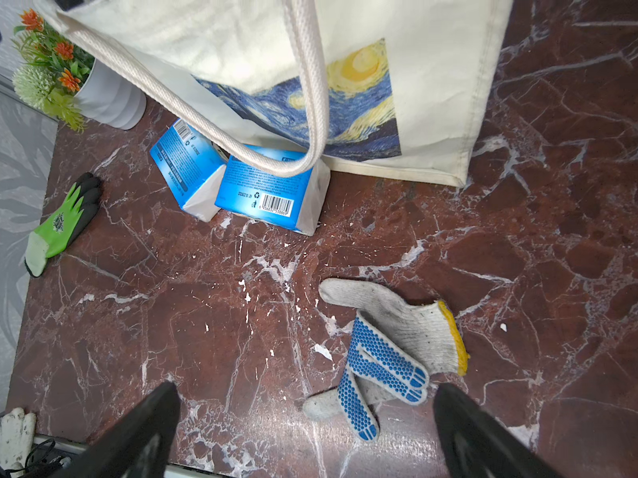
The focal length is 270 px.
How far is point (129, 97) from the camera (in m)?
0.540
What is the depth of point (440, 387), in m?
0.092
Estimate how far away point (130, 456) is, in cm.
6.9
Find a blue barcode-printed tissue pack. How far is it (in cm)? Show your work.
Position in the image: (274, 190)
Edges: (225, 170), (324, 200)
Apparent span = sqrt((324 - 225)**2 + (200 - 170)**2) = 103 px
Actual span ~ 14.0 cm
Depth = focal length * actual span / apparent span = 270 * 14.0 / 103 = 36.7 cm
